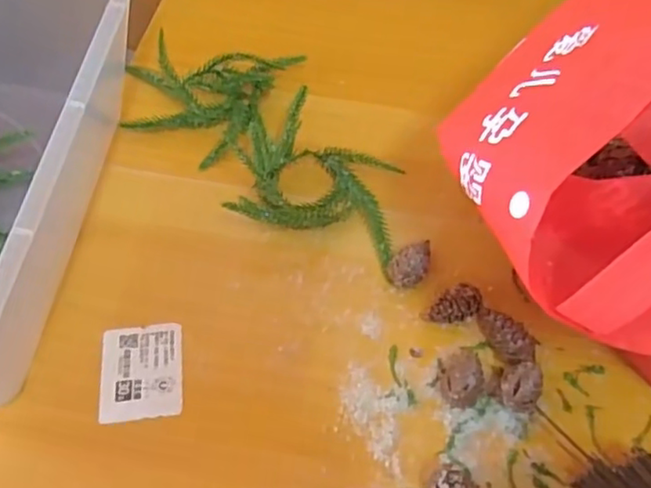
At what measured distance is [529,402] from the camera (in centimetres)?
35.2

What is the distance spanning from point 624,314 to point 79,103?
27.3cm

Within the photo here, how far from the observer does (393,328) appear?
0.392m

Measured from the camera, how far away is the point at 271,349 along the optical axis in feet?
1.262

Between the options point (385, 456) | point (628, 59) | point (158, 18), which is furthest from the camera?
point (158, 18)

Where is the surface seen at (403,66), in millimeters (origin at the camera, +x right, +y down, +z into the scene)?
(71, -162, 566)

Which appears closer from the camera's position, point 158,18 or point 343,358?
point 343,358

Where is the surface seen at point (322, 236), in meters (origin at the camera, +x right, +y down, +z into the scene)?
(-0.002, -0.005, 0.426)

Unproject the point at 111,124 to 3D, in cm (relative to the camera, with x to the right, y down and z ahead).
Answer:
(-16.0, -9.0, 46.1)

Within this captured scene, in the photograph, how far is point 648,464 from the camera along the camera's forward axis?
33.3 centimetres

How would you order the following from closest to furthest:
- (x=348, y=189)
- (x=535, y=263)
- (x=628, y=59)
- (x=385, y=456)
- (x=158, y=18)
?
1. (x=628, y=59)
2. (x=535, y=263)
3. (x=385, y=456)
4. (x=348, y=189)
5. (x=158, y=18)

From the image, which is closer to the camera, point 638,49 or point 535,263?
point 638,49

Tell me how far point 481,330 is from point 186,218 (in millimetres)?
213

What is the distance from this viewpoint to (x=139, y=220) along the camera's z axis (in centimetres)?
43.6

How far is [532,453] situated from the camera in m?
0.353

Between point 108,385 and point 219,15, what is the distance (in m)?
0.356

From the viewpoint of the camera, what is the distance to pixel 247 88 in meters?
0.487

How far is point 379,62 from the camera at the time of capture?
1.878ft

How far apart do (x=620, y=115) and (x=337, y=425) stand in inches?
8.64

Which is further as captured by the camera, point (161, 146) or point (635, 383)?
point (161, 146)

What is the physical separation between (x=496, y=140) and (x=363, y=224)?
0.143 meters

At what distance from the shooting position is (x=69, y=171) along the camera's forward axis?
0.428m

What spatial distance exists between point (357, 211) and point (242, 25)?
0.812 ft
